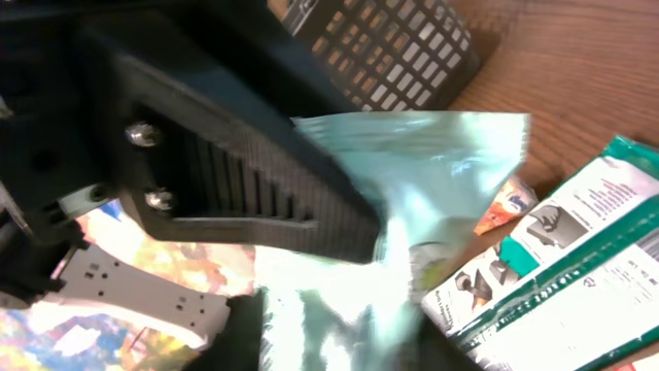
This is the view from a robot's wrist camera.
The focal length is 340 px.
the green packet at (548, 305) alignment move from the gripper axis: right by 19 cm, down by 14 cm
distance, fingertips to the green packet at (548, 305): 27 cm
